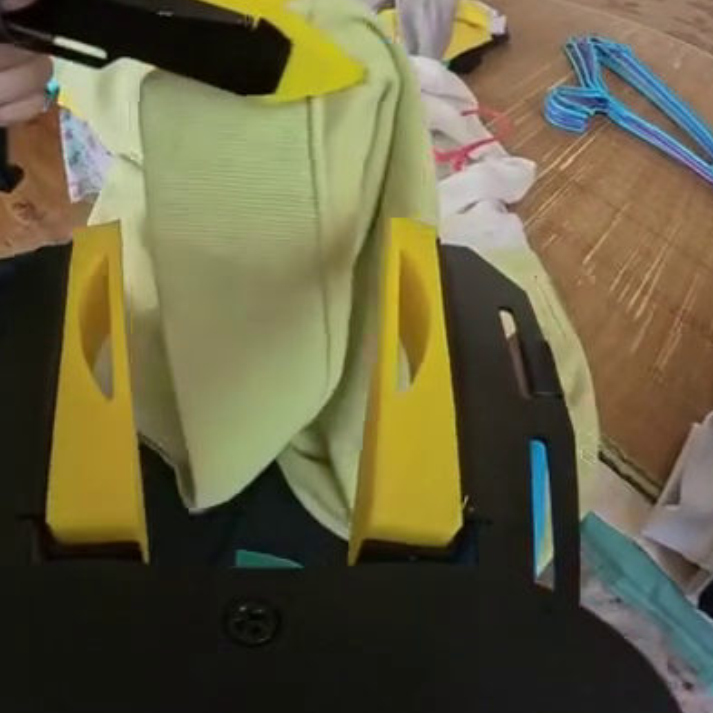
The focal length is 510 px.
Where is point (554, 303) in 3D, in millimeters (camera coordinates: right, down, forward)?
(194, -44, 485)

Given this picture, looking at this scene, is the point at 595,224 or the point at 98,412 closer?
the point at 98,412

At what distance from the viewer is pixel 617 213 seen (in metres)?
0.60

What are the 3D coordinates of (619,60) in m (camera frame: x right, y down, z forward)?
(0.539, -0.523, 0.815)

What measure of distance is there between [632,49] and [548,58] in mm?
268

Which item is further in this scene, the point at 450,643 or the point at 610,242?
the point at 610,242

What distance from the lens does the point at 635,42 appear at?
959mm

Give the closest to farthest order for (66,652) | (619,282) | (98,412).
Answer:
1. (66,652)
2. (98,412)
3. (619,282)

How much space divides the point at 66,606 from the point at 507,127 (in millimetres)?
792

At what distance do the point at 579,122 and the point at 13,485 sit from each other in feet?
2.70

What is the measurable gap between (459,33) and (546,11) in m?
0.53

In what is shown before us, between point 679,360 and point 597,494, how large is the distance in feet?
0.58

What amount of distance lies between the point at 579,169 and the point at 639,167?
108 millimetres

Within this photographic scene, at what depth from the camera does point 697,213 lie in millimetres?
610

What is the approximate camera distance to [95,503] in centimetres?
6.3

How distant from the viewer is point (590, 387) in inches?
17.05

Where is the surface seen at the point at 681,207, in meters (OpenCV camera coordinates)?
(0.454, -0.172, 0.614)

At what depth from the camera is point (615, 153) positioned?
676 mm

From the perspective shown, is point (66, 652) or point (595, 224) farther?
point (595, 224)

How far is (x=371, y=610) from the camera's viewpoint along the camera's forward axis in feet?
0.18

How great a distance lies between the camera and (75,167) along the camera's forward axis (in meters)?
0.97

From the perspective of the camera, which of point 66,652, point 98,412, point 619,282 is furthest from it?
point 619,282

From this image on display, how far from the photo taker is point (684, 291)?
0.53m
